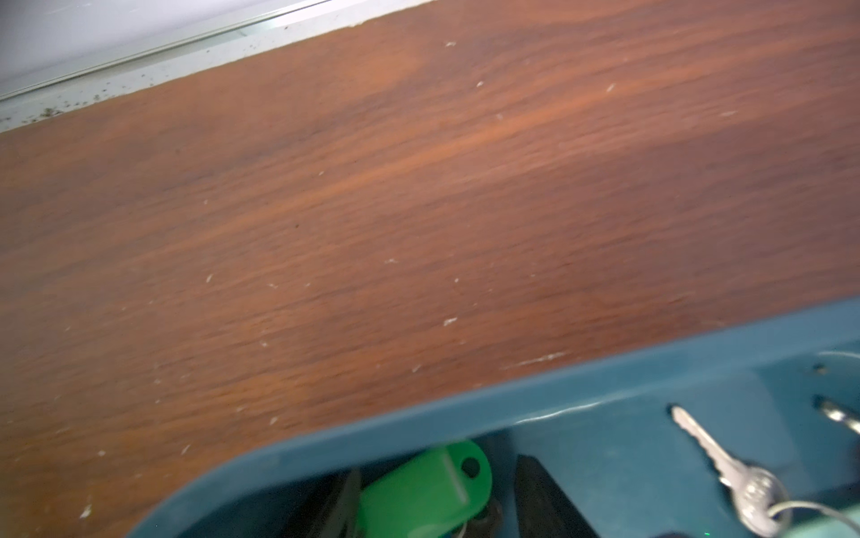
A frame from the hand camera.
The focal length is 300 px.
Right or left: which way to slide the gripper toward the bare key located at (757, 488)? right
